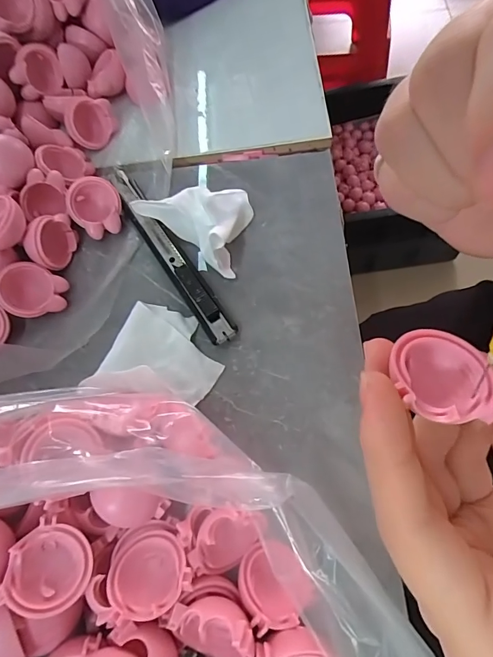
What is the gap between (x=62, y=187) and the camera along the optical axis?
23.3cm

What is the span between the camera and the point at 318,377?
0.650 ft

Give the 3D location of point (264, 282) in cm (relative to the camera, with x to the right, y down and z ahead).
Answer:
(1.0, -2.5, 22.0)

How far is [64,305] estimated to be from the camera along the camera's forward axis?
0.725 ft

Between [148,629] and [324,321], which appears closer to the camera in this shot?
[148,629]

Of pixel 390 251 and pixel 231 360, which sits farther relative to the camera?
pixel 390 251

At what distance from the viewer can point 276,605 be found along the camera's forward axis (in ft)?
0.503

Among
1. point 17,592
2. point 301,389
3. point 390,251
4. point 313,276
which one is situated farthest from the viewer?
point 390,251

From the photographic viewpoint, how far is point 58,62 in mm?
263

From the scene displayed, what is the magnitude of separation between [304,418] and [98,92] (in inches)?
9.91

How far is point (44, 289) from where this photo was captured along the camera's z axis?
0.707 feet

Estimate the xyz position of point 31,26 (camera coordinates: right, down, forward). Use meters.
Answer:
(-0.142, -0.199, 0.264)

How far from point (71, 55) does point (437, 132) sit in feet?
0.879

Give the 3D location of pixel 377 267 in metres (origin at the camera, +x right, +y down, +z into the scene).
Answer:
(0.334, -0.155, 1.023)

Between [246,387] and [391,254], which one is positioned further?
[391,254]

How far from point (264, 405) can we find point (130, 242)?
12.4 centimetres

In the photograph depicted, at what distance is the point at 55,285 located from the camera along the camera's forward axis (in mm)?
218

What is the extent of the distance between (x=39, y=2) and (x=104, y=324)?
0.223 m

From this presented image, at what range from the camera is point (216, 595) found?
0.151 m

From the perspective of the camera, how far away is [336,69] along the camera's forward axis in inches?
44.42

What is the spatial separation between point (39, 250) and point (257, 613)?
19.9cm

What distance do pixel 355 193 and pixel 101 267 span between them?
0.852 meters

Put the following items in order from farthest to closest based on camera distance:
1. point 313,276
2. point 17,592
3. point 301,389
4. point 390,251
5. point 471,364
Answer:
point 390,251
point 313,276
point 301,389
point 17,592
point 471,364
